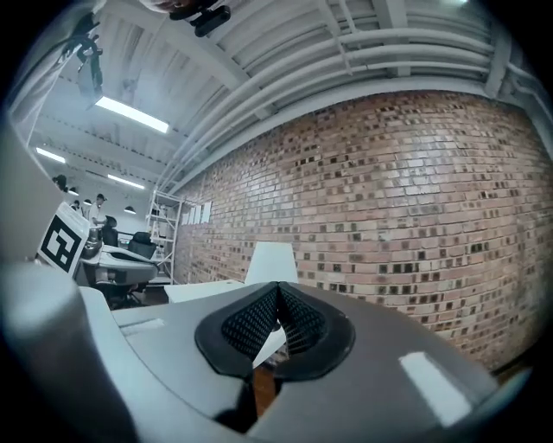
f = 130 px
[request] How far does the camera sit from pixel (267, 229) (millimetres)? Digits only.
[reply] 1053
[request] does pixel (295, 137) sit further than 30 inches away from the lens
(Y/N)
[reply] Y.
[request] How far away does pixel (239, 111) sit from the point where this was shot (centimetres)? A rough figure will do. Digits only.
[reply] 120
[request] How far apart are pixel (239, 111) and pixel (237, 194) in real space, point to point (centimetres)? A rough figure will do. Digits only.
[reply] 98
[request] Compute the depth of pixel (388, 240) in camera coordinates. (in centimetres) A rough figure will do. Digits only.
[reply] 59
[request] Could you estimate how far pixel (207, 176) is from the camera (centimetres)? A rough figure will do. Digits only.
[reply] 196
